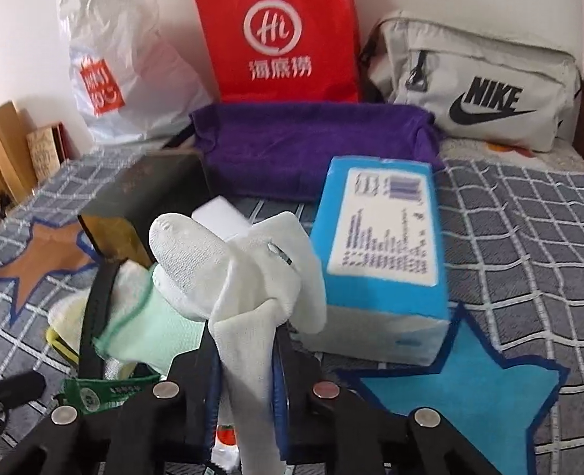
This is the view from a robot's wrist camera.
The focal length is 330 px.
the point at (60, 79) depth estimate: 63.2 cm
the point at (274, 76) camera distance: 46.3 cm
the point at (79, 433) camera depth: 5.5 cm
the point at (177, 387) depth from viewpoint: 7.5 cm
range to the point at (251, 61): 45.2 cm
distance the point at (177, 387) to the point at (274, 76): 48.0 cm
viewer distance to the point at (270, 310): 10.9 cm
